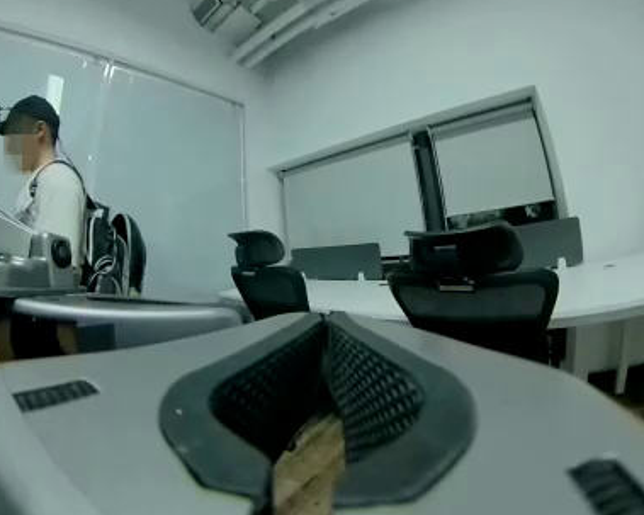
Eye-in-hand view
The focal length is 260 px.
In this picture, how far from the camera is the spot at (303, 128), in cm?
194.3 cm
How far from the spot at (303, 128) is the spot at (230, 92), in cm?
75.3 cm
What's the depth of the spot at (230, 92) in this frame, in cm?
187.3 cm
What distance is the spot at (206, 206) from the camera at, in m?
1.822 m
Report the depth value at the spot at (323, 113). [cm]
180.1 cm
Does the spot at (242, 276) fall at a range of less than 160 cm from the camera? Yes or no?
yes
